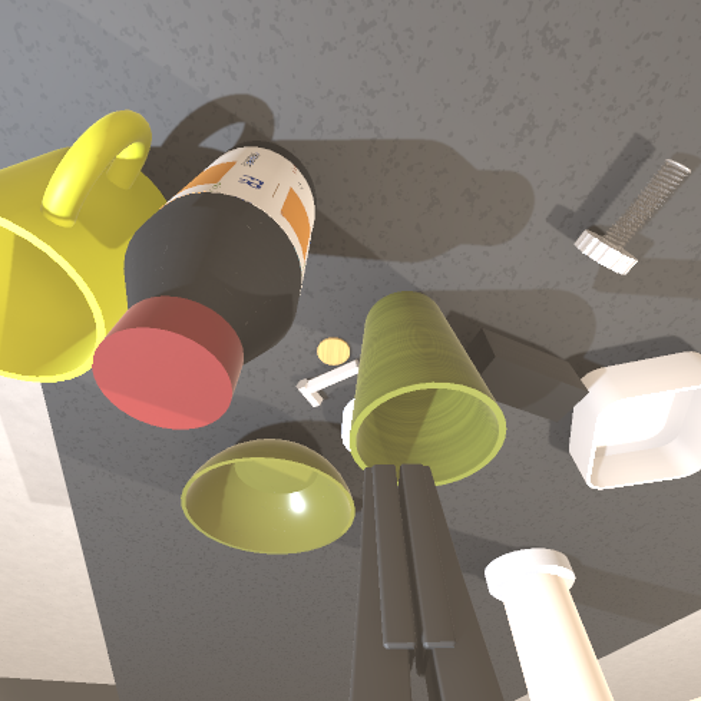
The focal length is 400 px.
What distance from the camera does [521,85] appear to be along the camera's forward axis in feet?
0.573

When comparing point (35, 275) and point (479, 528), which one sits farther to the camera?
point (479, 528)

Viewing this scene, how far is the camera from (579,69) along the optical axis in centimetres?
17.2

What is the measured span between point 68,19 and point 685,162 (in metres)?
0.273

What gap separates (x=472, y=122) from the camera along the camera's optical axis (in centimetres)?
18.3

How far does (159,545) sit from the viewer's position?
1.311 ft

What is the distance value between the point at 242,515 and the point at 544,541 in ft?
0.984

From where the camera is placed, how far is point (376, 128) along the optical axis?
18.4 centimetres

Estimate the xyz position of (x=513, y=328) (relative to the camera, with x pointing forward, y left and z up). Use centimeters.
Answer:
(24.7, -10.1, 1.3)

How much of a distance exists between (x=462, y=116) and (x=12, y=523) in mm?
2447

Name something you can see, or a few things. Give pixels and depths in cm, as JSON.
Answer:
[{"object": "mug", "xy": [23, 285], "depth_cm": 18.9}, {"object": "coin", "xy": [333, 351], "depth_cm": 25.5}, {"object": "hex key", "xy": [326, 382], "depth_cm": 26.1}, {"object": "block", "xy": [525, 376], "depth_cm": 23.1}, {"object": "bolt", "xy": [621, 234], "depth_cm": 19.4}, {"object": "bottle", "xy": [210, 287], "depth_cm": 9.9}]

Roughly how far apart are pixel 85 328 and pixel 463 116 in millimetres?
197

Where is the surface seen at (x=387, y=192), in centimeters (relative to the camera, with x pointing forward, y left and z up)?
(20.0, -1.8, 7.7)

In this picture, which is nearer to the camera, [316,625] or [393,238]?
[393,238]

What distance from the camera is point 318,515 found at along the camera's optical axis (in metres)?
0.330

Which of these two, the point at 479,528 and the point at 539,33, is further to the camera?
the point at 479,528

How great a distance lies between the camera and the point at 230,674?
25.70 inches

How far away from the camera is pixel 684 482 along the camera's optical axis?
1.121 ft
